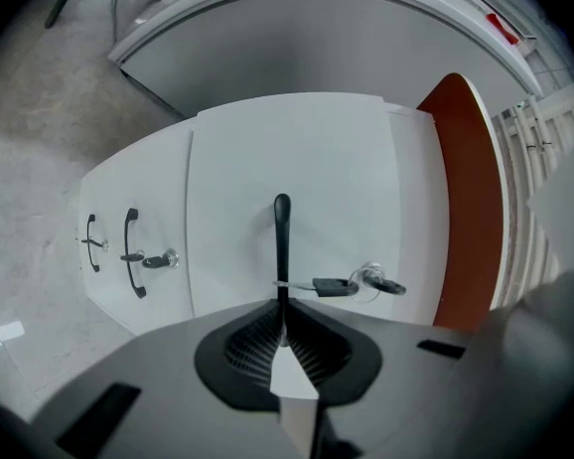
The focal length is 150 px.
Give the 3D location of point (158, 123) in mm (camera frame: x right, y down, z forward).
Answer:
(-501, -415, 400)

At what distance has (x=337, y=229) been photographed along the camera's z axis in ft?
0.365

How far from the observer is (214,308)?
4.91 inches

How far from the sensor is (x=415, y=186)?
0.103 meters

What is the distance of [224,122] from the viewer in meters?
0.115

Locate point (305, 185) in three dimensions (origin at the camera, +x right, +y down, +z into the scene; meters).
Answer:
(0.014, -0.034, 0.112)

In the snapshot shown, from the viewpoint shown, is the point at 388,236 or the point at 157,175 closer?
the point at 388,236

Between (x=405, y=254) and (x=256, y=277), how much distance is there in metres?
0.124

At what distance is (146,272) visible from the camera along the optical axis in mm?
140

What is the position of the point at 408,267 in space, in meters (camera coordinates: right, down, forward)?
(0.102, 0.032, 0.106)

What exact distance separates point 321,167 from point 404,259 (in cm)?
10.2

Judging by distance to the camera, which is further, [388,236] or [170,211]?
[170,211]

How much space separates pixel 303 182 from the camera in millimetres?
112

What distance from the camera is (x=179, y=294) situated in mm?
132

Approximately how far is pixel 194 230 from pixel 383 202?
0.164 meters

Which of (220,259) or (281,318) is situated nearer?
(281,318)

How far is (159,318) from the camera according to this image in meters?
0.142

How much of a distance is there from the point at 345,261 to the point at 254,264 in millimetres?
71

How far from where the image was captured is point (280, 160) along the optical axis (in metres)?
0.113

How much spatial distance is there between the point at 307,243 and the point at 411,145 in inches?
5.05

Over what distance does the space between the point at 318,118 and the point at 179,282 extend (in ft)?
0.667
